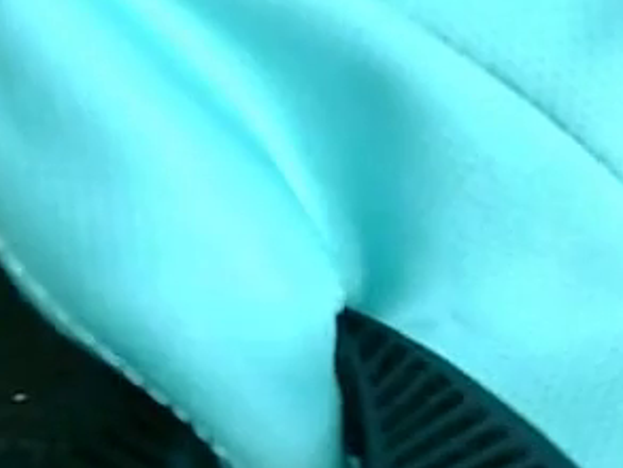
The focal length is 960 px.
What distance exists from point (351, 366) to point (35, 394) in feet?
0.16

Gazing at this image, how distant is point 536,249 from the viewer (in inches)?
4.93

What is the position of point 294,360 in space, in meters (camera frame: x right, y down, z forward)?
(-0.002, 0.015, 0.116)

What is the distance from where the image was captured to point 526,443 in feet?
0.32

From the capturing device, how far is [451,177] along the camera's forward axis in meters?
0.12

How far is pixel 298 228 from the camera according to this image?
0.397 ft

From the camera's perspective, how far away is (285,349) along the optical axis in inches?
4.57

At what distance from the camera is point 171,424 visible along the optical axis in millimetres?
105

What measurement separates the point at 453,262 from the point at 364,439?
1.22 inches

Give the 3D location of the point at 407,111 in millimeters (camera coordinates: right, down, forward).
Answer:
(12, -15, 116)

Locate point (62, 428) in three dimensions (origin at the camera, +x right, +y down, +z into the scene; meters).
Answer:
(-0.025, 0.020, 0.101)

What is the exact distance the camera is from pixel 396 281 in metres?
0.13

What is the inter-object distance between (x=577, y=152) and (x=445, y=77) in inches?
0.79

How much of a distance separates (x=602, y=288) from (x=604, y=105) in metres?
0.02

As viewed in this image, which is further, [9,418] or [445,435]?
[9,418]

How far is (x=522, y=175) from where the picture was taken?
121 mm

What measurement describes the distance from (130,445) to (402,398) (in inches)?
1.15

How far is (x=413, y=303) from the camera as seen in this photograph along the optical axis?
130 mm

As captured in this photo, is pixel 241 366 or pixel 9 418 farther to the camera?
pixel 9 418

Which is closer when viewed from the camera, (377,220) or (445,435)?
(445,435)
